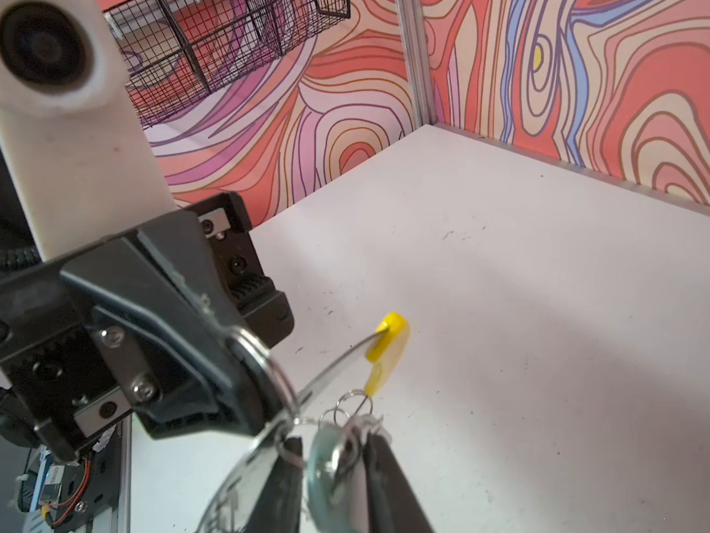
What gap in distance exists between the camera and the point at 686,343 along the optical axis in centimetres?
34.7

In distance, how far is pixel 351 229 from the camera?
608 millimetres

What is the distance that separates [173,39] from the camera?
20.49 inches

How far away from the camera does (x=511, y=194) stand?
556 mm

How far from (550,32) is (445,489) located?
57.0 cm

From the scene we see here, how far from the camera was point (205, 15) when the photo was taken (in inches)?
20.99

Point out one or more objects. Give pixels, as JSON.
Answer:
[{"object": "keys", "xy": [330, 486]}]

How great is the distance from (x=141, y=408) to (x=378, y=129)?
2.510 feet

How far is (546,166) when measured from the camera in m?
0.582

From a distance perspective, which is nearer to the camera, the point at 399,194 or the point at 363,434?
the point at 363,434

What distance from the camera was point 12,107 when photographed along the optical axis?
89 mm

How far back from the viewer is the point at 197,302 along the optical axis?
8.8 centimetres

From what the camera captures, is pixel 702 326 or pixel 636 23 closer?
pixel 702 326

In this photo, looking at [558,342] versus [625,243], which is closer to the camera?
[558,342]

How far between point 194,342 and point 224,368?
0.44 inches

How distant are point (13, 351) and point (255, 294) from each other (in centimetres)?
8.4

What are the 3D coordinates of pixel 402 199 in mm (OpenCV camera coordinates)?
(78, -112, 628)

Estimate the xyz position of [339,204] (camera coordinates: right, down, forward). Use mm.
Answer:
(-35, -111, 672)
